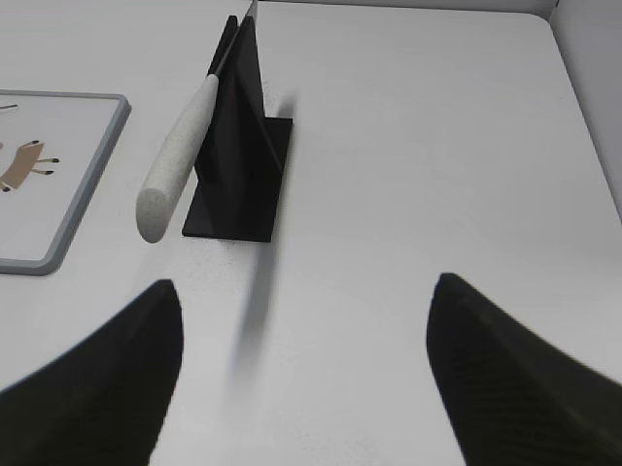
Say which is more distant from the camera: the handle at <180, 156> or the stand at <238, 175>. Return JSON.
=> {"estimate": "stand"}
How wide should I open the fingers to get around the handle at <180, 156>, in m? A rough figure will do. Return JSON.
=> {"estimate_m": 0.02}
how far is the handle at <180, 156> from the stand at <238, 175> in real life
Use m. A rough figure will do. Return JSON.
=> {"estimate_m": 0.13}
